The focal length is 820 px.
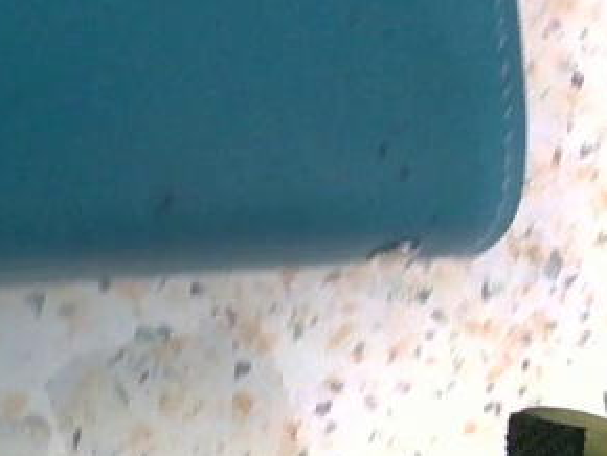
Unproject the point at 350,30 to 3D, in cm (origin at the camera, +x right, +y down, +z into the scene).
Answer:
(0.6, -2.5, 10.2)

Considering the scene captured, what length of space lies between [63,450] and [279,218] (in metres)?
0.04

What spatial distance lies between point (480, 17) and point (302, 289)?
0.04m

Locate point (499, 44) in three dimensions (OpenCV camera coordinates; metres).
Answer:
(0.025, -0.024, 0.109)

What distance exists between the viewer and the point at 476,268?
134 mm

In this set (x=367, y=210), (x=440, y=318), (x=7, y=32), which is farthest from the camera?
(x=440, y=318)

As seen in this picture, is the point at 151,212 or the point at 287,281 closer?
the point at 151,212

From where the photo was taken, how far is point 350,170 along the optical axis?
0.332ft

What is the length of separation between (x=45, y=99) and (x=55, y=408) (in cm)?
4.1

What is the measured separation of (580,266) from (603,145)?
0.02 meters

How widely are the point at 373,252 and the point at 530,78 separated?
0.05 m

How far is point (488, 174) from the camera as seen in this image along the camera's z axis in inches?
4.26

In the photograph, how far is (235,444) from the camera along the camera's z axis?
0.374 ft

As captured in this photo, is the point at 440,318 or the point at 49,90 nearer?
the point at 49,90

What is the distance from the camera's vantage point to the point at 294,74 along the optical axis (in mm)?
98

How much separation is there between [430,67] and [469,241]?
0.077 feet

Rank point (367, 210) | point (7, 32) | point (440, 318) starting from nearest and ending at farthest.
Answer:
point (7, 32), point (367, 210), point (440, 318)

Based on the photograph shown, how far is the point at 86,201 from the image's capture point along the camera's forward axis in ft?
0.28

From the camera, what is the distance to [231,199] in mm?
94

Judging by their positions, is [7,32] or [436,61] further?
[436,61]

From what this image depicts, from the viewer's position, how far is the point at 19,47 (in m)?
0.08

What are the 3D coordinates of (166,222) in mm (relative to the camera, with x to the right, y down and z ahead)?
(-15, -1, 90)

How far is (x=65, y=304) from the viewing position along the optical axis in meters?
0.10
